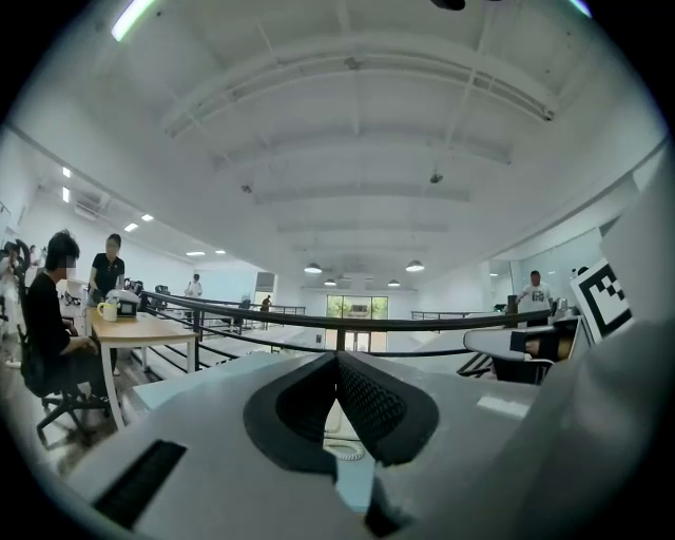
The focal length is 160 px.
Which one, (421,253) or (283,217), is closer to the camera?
(283,217)

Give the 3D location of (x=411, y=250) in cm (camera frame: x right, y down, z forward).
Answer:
(280.3, -75.6, 566.6)

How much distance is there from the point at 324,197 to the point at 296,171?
3.116ft

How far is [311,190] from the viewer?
3.52 metres

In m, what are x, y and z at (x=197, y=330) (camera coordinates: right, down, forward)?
(-1.338, 0.578, 1.183)

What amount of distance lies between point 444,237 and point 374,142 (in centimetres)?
398.2

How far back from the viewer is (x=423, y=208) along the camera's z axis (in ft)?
12.16

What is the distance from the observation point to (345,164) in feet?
9.08

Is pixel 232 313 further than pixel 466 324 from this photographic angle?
Yes

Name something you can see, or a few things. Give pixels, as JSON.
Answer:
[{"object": "cord", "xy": [343, 446]}]

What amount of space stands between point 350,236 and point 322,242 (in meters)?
1.11

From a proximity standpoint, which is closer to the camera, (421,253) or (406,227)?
(406,227)

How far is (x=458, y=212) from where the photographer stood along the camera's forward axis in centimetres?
357.5

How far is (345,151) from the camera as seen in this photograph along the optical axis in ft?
7.86

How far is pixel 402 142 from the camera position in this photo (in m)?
2.14

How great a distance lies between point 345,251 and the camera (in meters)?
6.12

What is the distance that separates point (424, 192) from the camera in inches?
127.32

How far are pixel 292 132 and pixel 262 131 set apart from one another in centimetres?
52.0
